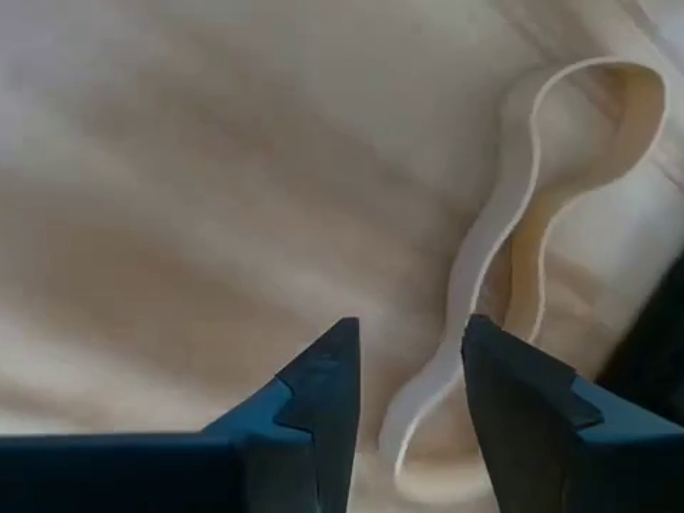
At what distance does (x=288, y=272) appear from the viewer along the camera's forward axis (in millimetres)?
132

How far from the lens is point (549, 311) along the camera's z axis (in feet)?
0.53

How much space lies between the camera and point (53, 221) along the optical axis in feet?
0.37

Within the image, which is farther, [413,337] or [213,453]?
[413,337]

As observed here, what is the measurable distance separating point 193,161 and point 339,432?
3.03 inches

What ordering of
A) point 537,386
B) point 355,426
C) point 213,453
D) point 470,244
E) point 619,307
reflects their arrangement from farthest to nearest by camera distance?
point 619,307
point 470,244
point 355,426
point 537,386
point 213,453

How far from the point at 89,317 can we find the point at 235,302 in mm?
36

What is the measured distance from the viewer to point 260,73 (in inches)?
4.56

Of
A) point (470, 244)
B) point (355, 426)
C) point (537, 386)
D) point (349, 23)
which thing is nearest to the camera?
point (537, 386)

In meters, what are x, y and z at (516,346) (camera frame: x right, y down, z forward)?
(0.033, 0.017, 0.085)

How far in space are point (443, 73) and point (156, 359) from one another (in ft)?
0.37

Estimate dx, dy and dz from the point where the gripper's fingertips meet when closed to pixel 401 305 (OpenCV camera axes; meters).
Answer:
(0.001, -0.003, 0.036)

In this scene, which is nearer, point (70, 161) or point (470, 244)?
point (70, 161)

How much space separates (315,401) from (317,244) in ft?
0.23

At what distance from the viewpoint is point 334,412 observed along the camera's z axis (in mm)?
68

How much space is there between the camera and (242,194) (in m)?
0.12

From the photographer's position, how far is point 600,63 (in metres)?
0.13

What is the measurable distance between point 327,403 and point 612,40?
143 mm

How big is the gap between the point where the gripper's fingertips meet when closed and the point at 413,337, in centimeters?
4.1

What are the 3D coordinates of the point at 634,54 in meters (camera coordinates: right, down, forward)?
(0.094, -0.065, 0.141)

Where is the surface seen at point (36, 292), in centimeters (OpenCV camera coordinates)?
(-7.4, 0.9, 11.7)

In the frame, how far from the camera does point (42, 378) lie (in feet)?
0.40

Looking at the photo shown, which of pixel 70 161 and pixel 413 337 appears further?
pixel 413 337

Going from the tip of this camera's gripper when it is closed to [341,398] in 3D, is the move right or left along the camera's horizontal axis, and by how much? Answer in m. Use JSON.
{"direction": "left", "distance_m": 0.018}

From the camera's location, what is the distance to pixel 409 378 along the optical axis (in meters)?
0.15

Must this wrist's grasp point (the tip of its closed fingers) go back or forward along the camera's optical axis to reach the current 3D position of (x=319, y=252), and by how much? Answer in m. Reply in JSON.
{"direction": "forward", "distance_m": 0.024}

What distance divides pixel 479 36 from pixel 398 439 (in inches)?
5.01
